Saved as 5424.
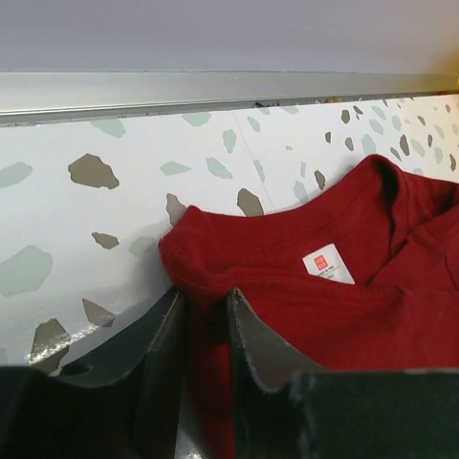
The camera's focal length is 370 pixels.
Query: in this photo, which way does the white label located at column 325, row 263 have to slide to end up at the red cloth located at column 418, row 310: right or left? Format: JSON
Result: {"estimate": "right"}
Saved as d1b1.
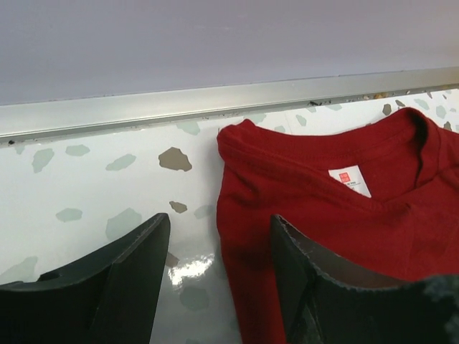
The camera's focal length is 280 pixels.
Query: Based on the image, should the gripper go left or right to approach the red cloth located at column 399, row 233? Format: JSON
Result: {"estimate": "right"}
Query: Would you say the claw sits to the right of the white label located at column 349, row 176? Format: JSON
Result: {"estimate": false}
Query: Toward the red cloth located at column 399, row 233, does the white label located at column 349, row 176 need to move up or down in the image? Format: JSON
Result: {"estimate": "down"}
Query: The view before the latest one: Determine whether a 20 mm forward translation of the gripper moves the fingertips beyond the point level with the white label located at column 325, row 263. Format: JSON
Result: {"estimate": false}
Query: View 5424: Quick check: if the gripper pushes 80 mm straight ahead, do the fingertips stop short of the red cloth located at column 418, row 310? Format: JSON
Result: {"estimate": false}
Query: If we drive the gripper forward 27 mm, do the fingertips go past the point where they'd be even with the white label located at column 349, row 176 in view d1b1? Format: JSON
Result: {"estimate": false}
